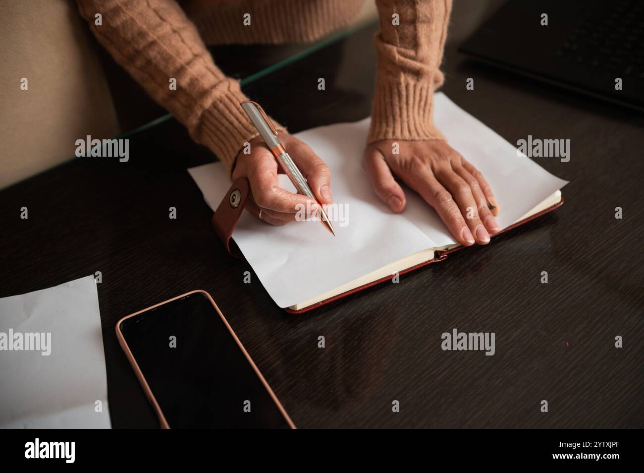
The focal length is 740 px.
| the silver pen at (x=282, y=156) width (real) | 1.0 cm |
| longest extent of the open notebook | 24.9 cm |
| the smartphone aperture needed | 7.7 cm |
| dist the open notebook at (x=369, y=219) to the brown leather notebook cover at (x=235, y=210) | 10.8 cm |
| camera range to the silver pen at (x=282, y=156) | 58.6 cm |
